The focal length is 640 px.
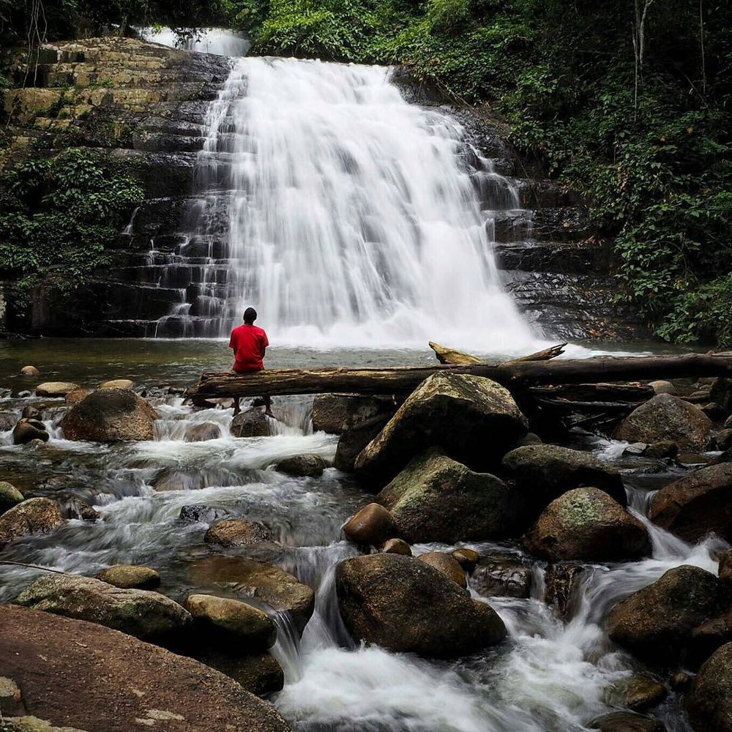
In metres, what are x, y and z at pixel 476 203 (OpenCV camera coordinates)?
(3.19, -4.70, 18.56)

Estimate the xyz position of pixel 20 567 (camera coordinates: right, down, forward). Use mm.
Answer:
(-2267, 1322, 4199)

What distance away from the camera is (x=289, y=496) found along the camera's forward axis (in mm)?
5738

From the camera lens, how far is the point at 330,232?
17.1 m

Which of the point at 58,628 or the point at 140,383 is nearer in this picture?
the point at 58,628

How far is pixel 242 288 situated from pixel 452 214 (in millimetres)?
6593

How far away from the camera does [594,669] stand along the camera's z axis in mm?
3693

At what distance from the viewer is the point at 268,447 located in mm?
7137

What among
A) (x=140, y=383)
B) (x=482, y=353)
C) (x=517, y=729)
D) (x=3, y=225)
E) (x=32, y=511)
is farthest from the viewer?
(x=3, y=225)

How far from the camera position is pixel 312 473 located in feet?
20.4

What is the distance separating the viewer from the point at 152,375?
32.4ft

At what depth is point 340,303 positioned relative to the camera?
51.6ft

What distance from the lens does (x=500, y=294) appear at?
54.2 feet

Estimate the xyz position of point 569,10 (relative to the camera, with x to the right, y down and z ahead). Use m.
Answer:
(6.70, -11.68, 21.05)

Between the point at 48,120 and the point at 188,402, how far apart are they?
14.4 meters

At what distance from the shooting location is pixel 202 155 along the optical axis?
58.2 feet

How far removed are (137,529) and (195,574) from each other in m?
1.10

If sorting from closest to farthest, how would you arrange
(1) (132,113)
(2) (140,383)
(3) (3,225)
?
(2) (140,383) < (3) (3,225) < (1) (132,113)

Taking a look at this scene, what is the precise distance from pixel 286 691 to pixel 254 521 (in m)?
1.74

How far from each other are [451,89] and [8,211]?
1534 centimetres

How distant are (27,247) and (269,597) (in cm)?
1477

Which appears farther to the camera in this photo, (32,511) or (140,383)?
(140,383)
